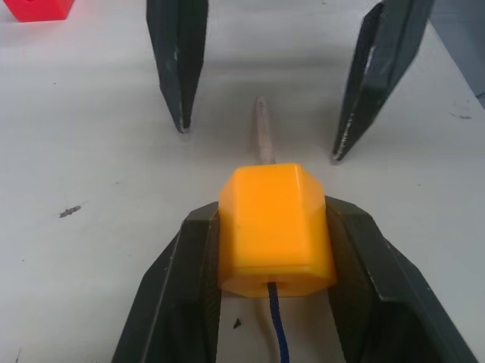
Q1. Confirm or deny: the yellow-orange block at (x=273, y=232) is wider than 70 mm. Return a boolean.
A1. False

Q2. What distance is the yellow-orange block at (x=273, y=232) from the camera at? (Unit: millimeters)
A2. 73

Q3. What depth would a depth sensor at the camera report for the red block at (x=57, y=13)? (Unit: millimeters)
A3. 169

